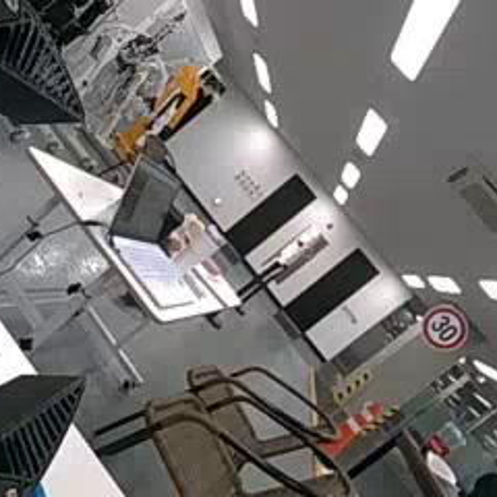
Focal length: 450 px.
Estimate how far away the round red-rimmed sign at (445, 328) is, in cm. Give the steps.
Actual size: about 46.6 cm
Edge pixels: (445, 305), (445, 351)
Size in the image = 351 - 305 = 46 px
Distance = focal length * actual size / size in the image = 450 * 46.6 / 46 = 455.9 cm
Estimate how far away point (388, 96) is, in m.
4.300
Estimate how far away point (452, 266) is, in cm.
622.9
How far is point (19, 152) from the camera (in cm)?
326.1
